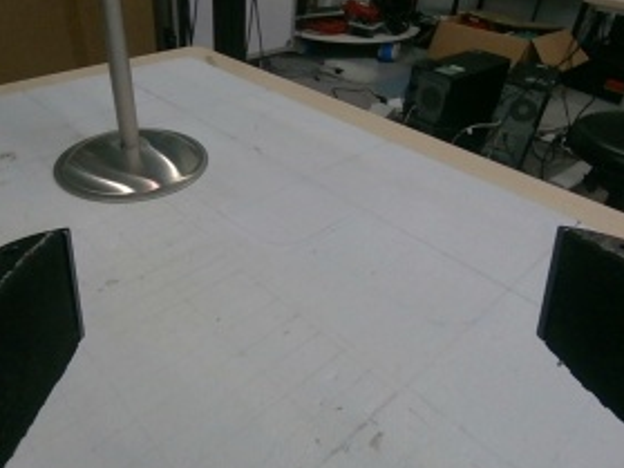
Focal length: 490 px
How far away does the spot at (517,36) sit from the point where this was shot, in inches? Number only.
96.5
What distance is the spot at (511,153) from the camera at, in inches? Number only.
73.2
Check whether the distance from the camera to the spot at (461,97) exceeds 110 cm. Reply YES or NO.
YES
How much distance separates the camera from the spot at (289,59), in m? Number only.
2.926
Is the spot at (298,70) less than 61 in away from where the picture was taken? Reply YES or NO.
NO
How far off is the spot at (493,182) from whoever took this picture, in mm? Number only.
482
